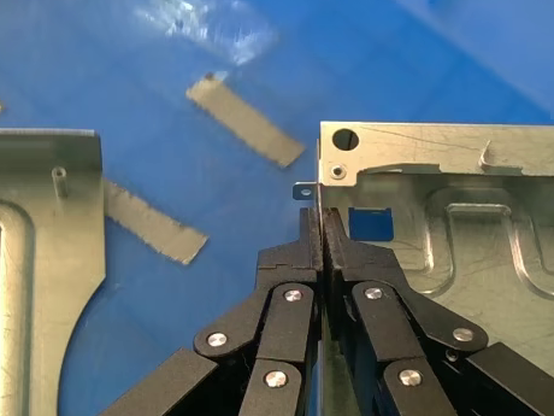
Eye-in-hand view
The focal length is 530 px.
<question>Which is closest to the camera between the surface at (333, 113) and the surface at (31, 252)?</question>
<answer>the surface at (31, 252)</answer>
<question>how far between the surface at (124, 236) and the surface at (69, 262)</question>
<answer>0.023 metres</answer>
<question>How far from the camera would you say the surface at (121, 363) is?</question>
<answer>0.189 metres</answer>
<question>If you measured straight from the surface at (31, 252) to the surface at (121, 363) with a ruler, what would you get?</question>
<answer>0.052 metres</answer>
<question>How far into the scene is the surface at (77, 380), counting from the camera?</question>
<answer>0.183 metres</answer>
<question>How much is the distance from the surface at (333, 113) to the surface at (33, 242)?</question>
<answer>0.146 metres</answer>
